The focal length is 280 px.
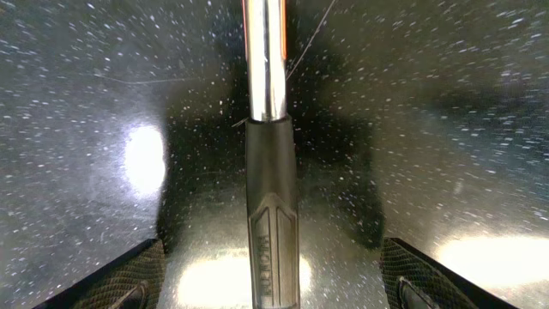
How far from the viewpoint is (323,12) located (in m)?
0.08

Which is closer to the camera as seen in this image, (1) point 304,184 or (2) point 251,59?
(2) point 251,59

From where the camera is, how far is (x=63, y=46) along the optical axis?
0.08 metres

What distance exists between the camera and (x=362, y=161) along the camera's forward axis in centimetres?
9.1

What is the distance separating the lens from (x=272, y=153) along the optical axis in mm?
75

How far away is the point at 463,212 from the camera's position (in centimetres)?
9.8

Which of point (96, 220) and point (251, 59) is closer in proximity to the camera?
point (251, 59)

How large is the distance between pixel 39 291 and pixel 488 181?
0.17 m

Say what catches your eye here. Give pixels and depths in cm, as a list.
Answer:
- hammer (270,172): 7.6 cm

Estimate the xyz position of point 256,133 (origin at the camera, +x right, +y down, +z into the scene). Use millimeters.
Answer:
(-4, -6, 75)

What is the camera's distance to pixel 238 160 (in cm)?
9.0

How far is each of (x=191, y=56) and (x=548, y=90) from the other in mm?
107

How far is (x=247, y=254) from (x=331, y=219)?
0.03 m

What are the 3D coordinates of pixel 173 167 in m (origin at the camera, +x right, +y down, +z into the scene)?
(-0.032, 0.003, 0.090)

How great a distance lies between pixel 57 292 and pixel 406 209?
5.18 inches

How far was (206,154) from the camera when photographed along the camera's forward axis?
0.09m

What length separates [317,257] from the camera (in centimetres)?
10.3
